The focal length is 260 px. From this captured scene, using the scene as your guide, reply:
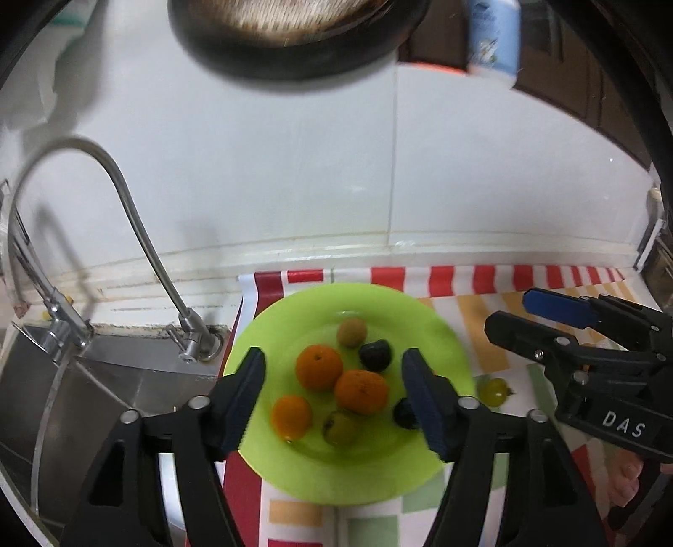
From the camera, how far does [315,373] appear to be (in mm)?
194

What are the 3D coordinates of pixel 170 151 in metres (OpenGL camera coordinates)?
(-0.168, 0.138, -0.201)

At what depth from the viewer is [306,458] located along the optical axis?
0.16 metres

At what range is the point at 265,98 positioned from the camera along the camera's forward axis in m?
0.18

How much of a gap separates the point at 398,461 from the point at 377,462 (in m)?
0.01

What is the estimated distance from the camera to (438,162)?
8.92 inches

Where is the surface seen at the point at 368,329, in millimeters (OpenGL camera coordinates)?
(35, -44, -257)

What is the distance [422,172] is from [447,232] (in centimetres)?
8.5

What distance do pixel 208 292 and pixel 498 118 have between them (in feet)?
1.31

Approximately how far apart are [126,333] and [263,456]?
0.931 feet

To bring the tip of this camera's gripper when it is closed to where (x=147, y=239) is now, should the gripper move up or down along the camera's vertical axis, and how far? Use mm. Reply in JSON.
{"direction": "up", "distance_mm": 72}

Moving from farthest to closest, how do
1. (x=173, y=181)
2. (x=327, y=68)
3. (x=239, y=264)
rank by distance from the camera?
(x=239, y=264), (x=173, y=181), (x=327, y=68)

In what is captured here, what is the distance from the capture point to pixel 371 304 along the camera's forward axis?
0.27 meters

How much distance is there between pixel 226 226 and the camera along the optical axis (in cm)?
27.1

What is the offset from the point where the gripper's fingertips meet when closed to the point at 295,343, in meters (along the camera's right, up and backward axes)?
(-0.037, -0.022, -0.117)

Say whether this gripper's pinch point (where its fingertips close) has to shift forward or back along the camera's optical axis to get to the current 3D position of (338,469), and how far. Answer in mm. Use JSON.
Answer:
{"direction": "forward", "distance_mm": 24}

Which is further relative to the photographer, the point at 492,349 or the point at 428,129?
the point at 492,349

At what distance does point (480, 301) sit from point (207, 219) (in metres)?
0.34

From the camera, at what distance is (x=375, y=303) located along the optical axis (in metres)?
0.27

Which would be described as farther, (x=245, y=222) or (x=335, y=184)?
(x=245, y=222)

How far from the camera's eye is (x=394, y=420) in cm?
17.8

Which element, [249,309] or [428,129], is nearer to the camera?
[428,129]

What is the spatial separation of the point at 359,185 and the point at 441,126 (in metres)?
0.10

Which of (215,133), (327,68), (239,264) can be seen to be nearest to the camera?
(327,68)

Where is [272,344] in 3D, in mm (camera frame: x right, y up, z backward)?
(-58, -57, -240)

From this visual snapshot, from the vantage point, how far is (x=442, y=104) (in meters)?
0.18

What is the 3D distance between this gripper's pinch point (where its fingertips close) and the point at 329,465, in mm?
102
